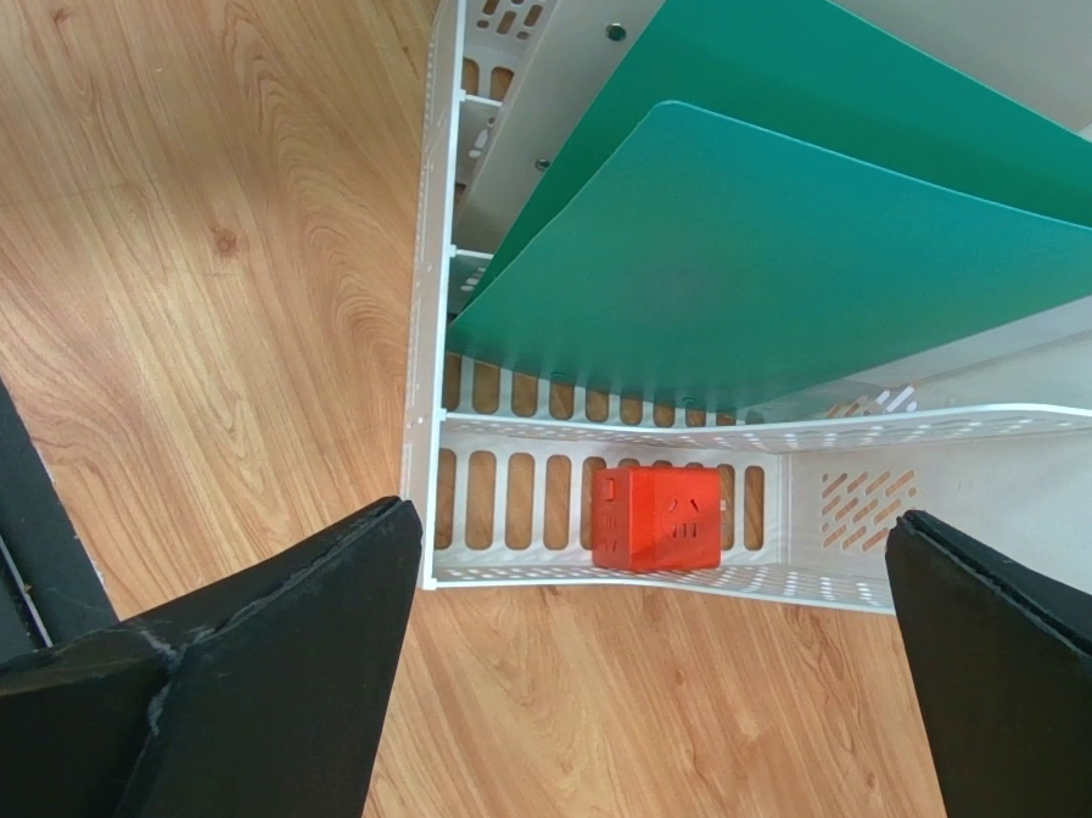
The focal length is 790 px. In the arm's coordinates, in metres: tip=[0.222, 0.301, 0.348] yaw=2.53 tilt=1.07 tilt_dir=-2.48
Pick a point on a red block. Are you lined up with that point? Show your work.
Red block: at (655, 500)
Spot straight below the gripper: (391, 520)
Gap right in the image ≈ 0.135 m
Gap up in the image ≈ 0.010 m
Image right, in the arm's axes = (cos(yaw), sin(yaw)) = (cos(2.53), sin(2.53)) = (-0.819, 0.574)
Image up, in the arm's axes = (-sin(yaw), cos(yaw)) = (-0.574, -0.819)
Move = gap right × image right + gap up × image up = 0.135 × (-0.819, 0.574) + 0.010 × (-0.574, -0.819) = (-0.116, 0.069) m
Goal = tip + move = (0.222, 0.301) + (-0.116, 0.069) = (0.106, 0.370) m
Length of the move = √((-0.116)² + 0.069²) = 0.135 m
Lined up (within 0.02 m)? 0.135 ≥ 0.02, so no
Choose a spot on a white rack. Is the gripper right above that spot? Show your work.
White rack: at (1035, 472)
Spot straight below the gripper: (391, 520)
Gap right in the image ≈ 0.255 m
Gap up in the image ≈ 0.020 m
Image right, in the arm's axes = (cos(yaw), sin(yaw)) = (cos(2.53), sin(2.53)) = (-0.819, 0.574)
Image up, in the arm's axes = (-sin(yaw), cos(yaw)) = (-0.574, -0.819)
Move = gap right × image right + gap up × image up = 0.255 × (-0.819, 0.574) + 0.020 × (-0.574, -0.819) = (-0.220, 0.130) m
Goal = tip + move = (0.222, 0.301) + (-0.220, 0.130) = (0.002, 0.431) m
Length of the move = √((-0.220)² + 0.130²) = 0.256 m
Lined up (within 0.02 m)? 0.256 ≥ 0.02, so no
